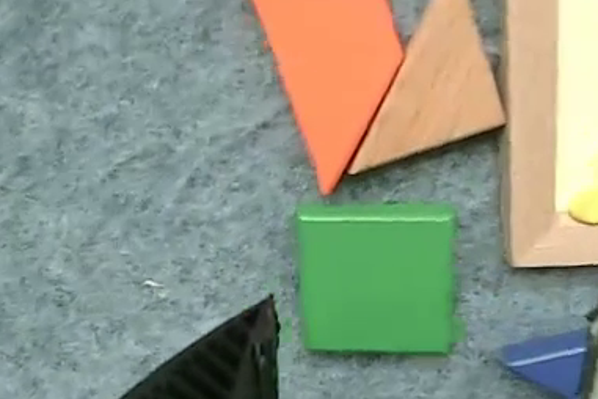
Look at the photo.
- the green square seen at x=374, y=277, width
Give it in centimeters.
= 3.5
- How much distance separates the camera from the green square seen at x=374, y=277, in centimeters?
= 15.9
